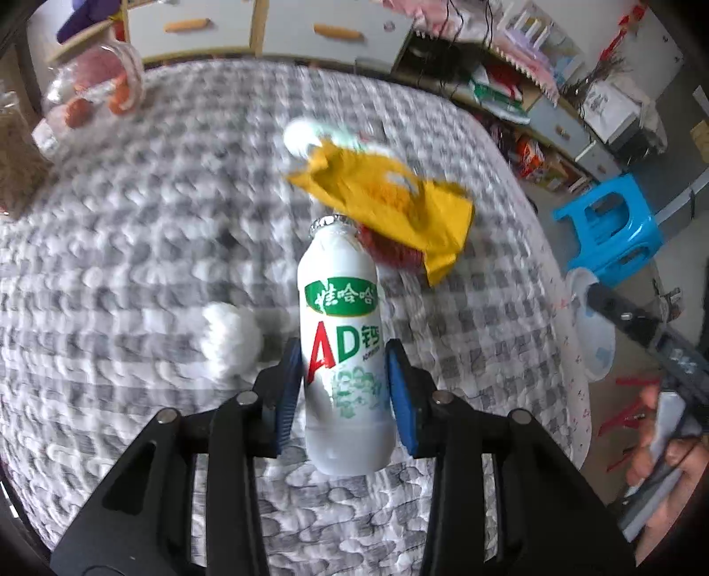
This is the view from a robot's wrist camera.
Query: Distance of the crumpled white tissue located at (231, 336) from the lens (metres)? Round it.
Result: Approximately 0.13 m.
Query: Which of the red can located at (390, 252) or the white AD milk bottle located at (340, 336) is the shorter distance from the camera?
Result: The white AD milk bottle.
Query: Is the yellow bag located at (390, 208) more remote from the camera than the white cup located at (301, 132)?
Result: Nope.
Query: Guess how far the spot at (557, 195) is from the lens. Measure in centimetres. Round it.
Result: Approximately 103 cm.
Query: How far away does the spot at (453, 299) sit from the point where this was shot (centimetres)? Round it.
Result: Approximately 21 cm.
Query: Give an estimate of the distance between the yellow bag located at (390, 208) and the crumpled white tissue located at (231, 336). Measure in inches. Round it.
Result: Approximately 4 in.
